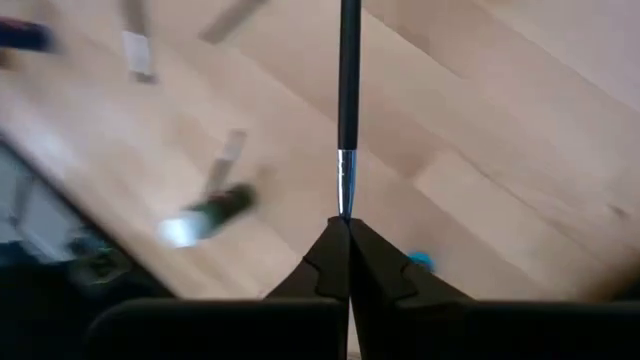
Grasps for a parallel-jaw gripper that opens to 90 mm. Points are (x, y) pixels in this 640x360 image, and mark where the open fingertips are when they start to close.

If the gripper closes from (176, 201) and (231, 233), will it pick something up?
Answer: Yes

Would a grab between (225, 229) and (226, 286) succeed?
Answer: No

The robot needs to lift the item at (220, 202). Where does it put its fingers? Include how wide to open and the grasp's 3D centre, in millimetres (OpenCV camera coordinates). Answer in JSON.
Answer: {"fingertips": [[187, 196], [217, 244]], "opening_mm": 53, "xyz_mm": [-107, 40, 299]}

